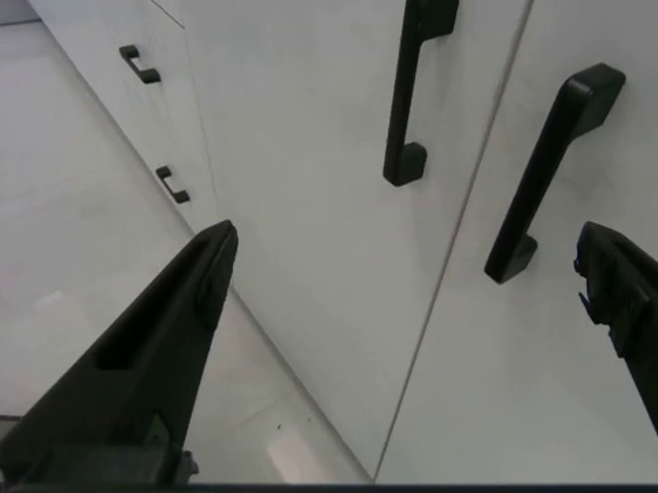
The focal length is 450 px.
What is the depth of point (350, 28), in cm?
25.0
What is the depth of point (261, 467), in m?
0.664
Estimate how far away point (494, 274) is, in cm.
19.7
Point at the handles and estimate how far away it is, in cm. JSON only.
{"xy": [546, 173], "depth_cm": 15.4}
